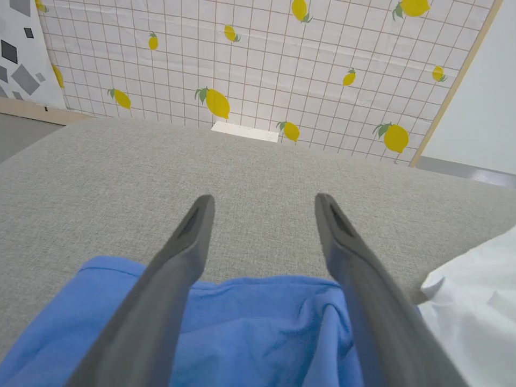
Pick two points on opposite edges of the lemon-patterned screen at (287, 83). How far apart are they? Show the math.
True size ≈ 126.5 cm
Opposite edges: (64, 83), (458, 83)
Size in pixels = 458 - 64 = 394 px
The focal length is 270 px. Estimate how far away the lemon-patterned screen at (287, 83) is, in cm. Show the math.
Depth = focal length × true size / size in pixels = 270 × 126.5 / 394 = 86.7 cm
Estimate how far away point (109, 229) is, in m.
0.218
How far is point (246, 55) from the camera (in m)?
0.783
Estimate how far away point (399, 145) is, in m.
0.868
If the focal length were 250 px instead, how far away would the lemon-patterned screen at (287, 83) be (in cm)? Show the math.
Depth = focal length × true size / size in pixels = 250 × 126.5 / 394 = 80.3 cm
